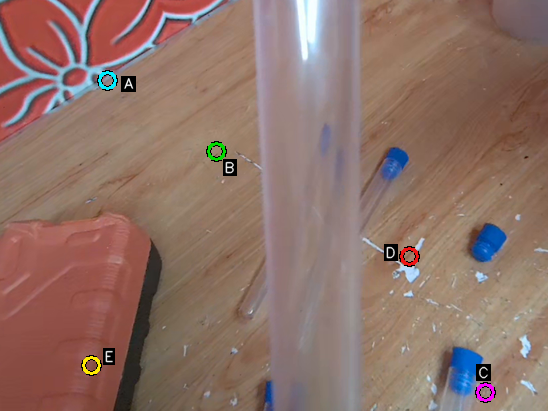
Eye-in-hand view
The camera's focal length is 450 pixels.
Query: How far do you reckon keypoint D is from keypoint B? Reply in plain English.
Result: The segment joining keypoint D and keypoint B has a length of 0.184m.
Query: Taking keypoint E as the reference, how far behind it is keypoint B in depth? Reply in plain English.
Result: The difference in camera distance, keypoint B minus keypoint E, is 0.140m.
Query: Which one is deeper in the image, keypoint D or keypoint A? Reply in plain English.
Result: Between keypoint A and keypoint D, the more distant from the lens is keypoint A.
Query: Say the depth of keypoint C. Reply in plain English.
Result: In camera coordinates, keypoint C has a depth of 0.233m.
